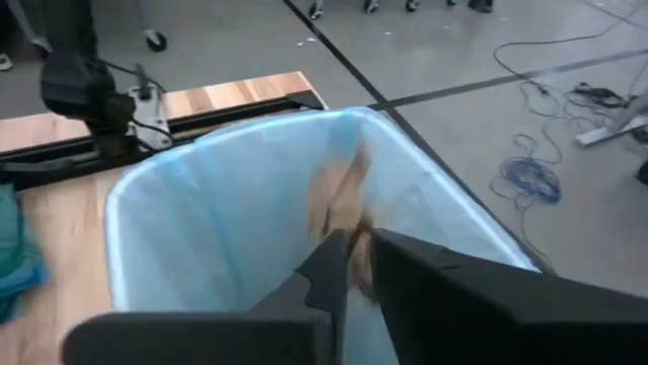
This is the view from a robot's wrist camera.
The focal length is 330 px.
**Question:** On which side, left or right, of the fingers is the bag at pixel <233, 219>?
**Answer:** left

**Question:** How far forward of the tool tip is the bag at pixel <233, 219>, along the tool axis, in centimetres? Number only.
**Answer:** 11

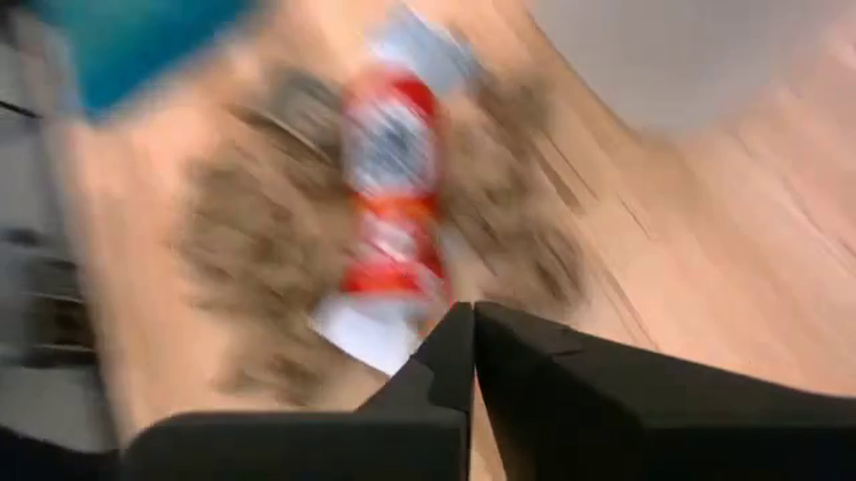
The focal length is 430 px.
**Question:** On which side, left or right, of the fingers is the bottle at pixel <389, 201>?
**Answer:** left

**Question:** How far forward of the tool tip is the bottle at pixel <389, 201>, along the tool axis, in centimetres? Number only.
**Answer:** 16

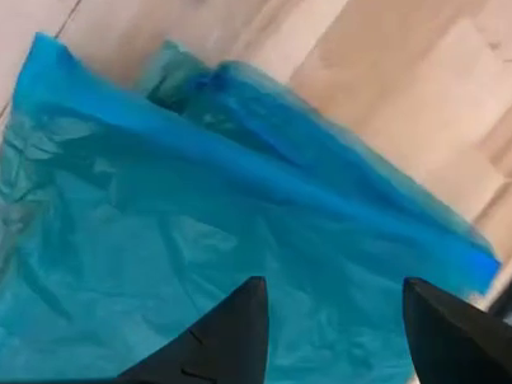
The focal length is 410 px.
**Question:** On which side, left or right, of the fingers is the darker teal-green bag at pixel <148, 246>?
**Answer:** left

**Question:** How far forward of the tool tip is the darker teal-green bag at pixel <148, 246>, along the tool axis, in centimetres? Number only.
**Answer:** 7

